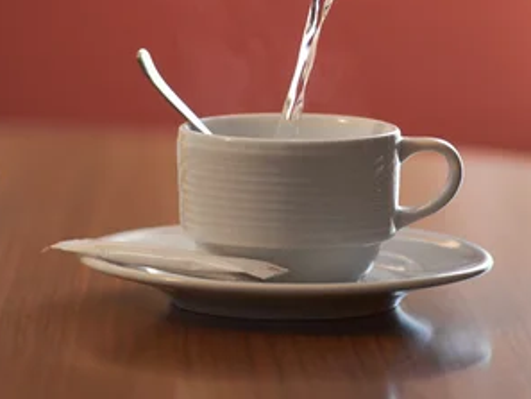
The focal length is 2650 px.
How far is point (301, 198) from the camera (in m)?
0.995
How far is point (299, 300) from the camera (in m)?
0.977
